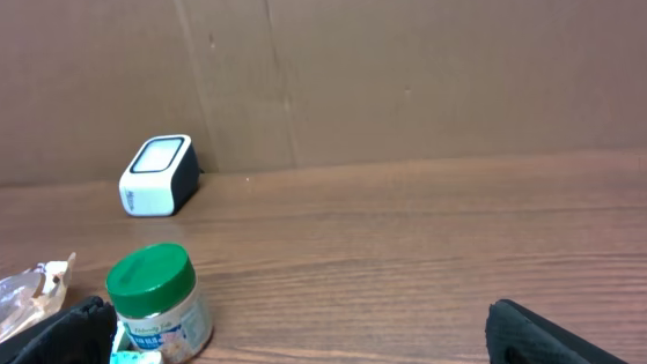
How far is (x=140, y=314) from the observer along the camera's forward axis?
27.7 centimetres

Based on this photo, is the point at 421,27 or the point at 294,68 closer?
the point at 421,27

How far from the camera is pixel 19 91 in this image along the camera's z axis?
27.25 inches

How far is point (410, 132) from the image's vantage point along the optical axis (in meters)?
0.60

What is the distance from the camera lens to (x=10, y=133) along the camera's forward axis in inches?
29.19

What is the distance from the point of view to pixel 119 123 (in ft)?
2.24

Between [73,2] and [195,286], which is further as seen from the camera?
[73,2]

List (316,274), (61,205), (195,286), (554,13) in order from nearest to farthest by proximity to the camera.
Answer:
1. (195,286)
2. (316,274)
3. (554,13)
4. (61,205)

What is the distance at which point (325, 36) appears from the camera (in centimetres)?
55.8

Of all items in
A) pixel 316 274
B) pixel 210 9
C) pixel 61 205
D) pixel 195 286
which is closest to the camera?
pixel 195 286

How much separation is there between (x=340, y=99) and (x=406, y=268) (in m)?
0.31

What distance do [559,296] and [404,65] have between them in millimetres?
367

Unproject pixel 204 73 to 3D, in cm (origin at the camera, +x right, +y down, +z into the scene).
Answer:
(-19.8, -18.0, 61.1)

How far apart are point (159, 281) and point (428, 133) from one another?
459mm

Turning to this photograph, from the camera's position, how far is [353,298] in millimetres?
357

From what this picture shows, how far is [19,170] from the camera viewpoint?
781 mm

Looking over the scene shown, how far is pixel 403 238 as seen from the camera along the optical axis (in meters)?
0.43

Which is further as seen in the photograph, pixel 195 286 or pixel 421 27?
pixel 421 27

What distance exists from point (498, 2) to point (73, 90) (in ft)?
2.36

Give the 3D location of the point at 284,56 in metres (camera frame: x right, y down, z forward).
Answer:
(-0.061, -0.196, 0.579)

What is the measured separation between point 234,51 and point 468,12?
1.139 ft

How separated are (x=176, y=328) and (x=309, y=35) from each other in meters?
0.44

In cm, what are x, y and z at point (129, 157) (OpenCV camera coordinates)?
(-37.9, -4.7, 71.3)
